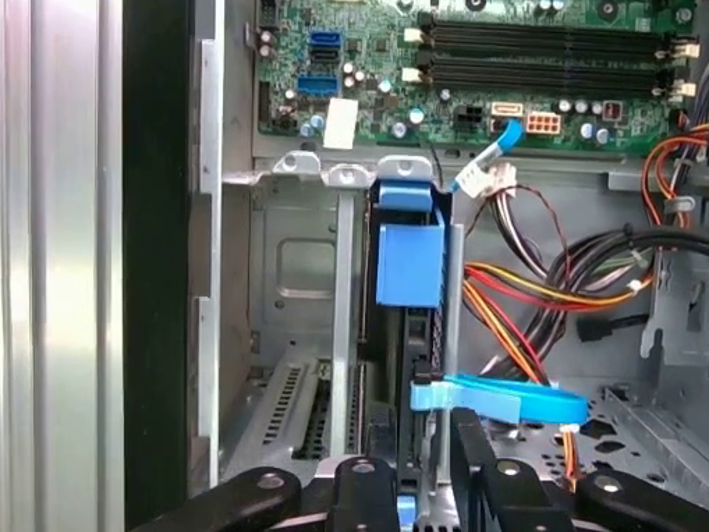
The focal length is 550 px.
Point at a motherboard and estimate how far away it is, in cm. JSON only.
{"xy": [439, 6], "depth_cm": 30.4}
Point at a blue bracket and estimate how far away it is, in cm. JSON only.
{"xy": [504, 400], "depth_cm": 16.7}
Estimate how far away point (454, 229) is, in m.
0.186
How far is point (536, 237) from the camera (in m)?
0.330
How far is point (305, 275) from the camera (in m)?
0.332
